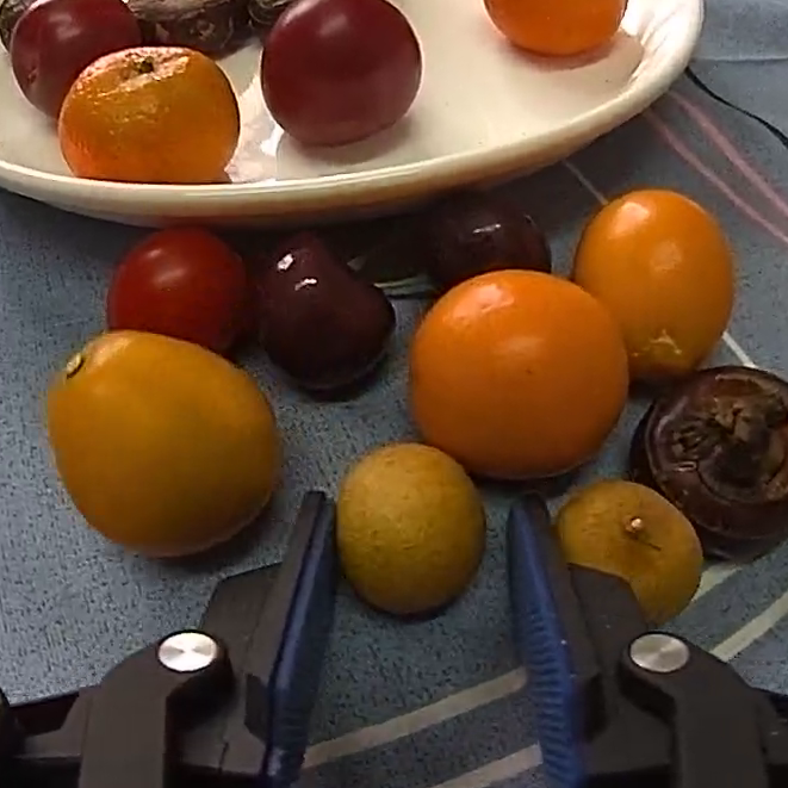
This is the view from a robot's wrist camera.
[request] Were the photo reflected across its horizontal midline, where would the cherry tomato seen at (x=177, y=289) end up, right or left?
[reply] left
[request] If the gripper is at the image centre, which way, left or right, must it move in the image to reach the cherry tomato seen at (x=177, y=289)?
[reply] left
